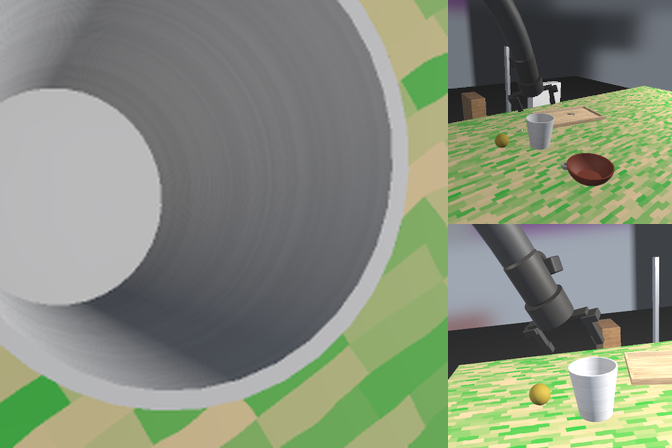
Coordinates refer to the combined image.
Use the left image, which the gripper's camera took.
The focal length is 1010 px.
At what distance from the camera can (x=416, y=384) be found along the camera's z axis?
26.9cm

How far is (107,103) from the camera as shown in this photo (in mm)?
238

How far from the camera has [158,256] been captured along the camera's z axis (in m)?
0.23

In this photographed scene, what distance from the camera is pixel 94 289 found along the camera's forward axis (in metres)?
0.23

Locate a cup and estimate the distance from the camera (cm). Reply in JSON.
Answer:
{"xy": [158, 149], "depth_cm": 23.9}
